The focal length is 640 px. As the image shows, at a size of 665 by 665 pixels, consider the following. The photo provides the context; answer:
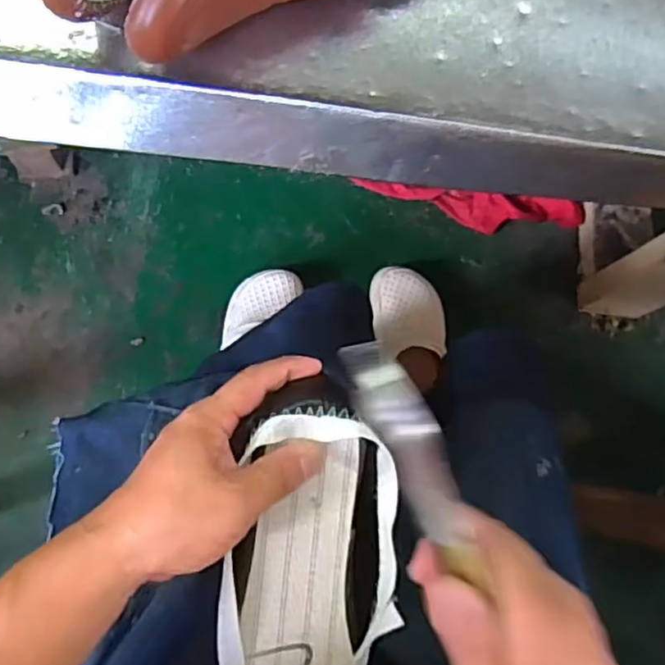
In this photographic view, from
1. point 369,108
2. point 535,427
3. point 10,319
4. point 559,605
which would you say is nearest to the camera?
point 559,605

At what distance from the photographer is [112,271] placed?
1.038 metres

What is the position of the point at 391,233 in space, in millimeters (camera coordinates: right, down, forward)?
(100, -179, 1129)

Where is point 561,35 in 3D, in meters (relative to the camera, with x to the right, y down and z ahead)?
(0.144, -0.189, 0.402)

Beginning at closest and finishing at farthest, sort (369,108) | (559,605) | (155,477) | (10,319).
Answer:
(559,605)
(155,477)
(369,108)
(10,319)

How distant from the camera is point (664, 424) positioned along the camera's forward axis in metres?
1.119

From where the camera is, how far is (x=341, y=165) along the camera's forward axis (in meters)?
0.398

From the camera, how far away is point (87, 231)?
3.438ft

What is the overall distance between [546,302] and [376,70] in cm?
82.1

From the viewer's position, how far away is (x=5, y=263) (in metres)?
1.027

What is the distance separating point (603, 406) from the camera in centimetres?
111.5

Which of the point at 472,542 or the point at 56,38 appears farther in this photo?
the point at 56,38

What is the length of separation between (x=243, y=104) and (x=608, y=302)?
33.42 inches

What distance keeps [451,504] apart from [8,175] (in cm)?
103.0

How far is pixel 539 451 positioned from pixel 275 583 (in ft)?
0.831

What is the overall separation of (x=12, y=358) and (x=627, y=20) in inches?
36.81

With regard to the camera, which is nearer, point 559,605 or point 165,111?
point 559,605

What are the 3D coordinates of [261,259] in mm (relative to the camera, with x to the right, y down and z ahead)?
(-124, -129, 1094)

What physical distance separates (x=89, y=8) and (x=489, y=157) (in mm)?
246

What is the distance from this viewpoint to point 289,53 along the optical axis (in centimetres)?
37.9

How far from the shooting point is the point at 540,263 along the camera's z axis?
1124 millimetres

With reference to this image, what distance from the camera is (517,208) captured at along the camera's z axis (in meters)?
1.115

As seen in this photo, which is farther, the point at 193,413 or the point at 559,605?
the point at 193,413
